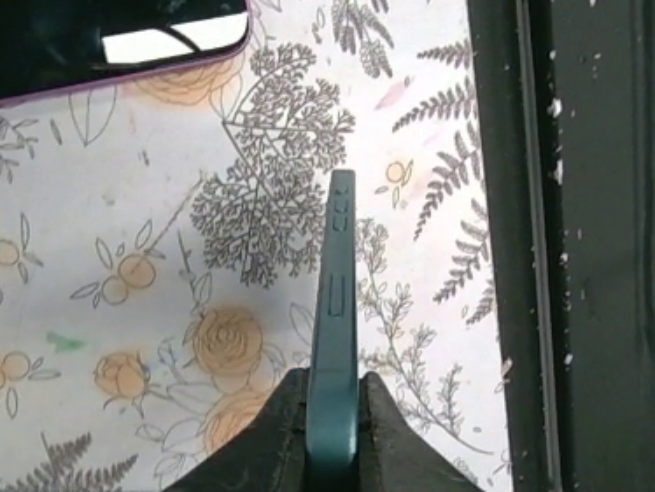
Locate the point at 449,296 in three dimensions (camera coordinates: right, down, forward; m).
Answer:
(0.051, 0.021, 0.283)

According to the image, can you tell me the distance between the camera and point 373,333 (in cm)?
27.5

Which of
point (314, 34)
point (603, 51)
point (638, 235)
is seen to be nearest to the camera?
point (314, 34)

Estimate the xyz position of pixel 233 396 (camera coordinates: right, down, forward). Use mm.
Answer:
(-36, 58, 260)

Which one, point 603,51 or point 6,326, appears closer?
point 6,326

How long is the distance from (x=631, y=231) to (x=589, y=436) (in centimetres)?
10.1

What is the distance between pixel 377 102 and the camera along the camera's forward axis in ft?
0.839

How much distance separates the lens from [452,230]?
27.7 centimetres

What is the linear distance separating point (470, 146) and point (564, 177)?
0.158 feet

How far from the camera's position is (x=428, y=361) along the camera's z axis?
0.286 meters

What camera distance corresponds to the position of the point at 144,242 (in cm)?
23.8

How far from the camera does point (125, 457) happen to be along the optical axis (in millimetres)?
251

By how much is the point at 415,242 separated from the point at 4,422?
0.165 metres

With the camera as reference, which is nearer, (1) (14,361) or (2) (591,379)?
(1) (14,361)

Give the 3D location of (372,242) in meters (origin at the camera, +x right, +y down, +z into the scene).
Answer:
(0.017, -0.001, 0.266)

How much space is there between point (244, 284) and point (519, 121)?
0.424ft

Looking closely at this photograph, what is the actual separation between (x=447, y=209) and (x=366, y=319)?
0.179 feet

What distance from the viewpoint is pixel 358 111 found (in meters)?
0.254

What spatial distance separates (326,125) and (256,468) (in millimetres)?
178

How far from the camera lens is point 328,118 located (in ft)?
0.823

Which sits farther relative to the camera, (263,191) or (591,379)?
(591,379)

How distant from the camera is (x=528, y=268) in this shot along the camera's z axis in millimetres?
296

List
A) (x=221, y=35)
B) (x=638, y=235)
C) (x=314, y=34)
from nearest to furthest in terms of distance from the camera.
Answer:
1. (x=221, y=35)
2. (x=314, y=34)
3. (x=638, y=235)
